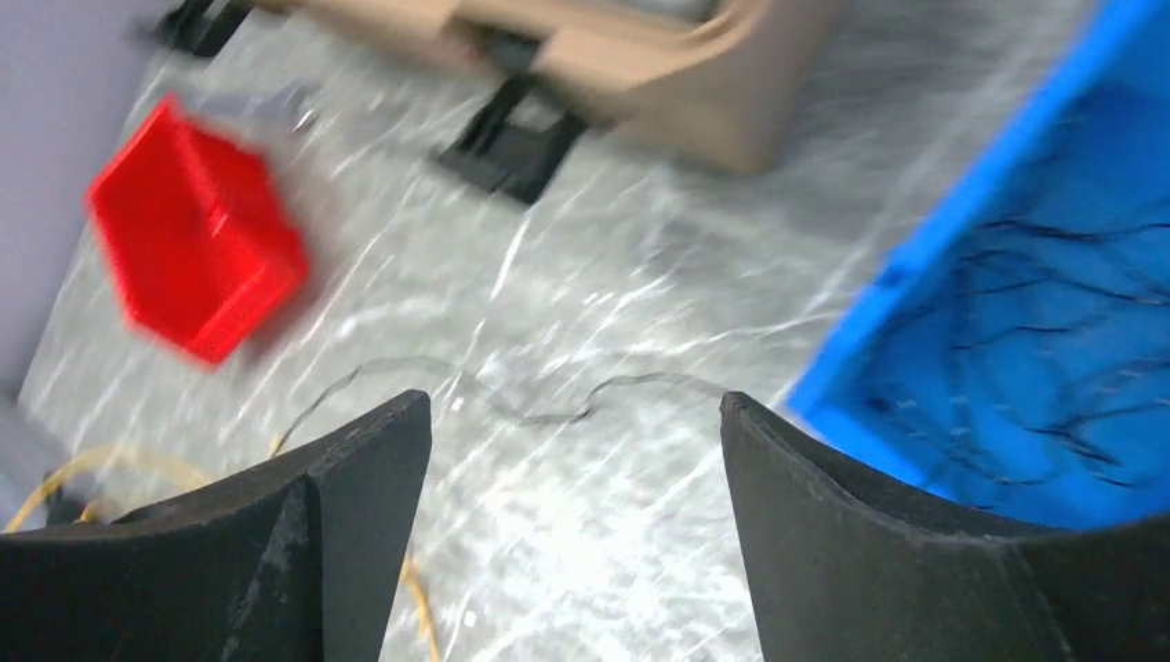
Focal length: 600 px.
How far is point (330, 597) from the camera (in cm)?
9.4
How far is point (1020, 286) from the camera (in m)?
0.29
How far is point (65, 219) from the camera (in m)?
0.65
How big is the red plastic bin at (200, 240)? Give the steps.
Actual size ≈ 16.8 cm
Opposite edges: (128, 316), (262, 156)
Apparent size = √((262 − 128)² + (316 − 156)²) = 209 px
